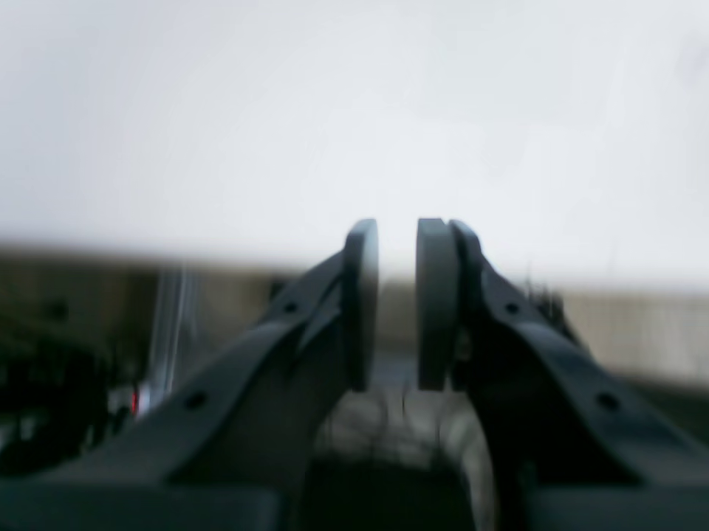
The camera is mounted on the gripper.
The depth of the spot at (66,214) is 0.219 meters.
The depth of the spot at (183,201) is 0.207 meters.
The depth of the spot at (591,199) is 0.167 meters.
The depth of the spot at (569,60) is 0.180 meters.
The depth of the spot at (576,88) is 0.177 meters.
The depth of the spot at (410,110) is 0.193 meters.
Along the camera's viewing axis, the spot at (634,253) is 0.159 meters out.
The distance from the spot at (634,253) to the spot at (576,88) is 0.082 meters.
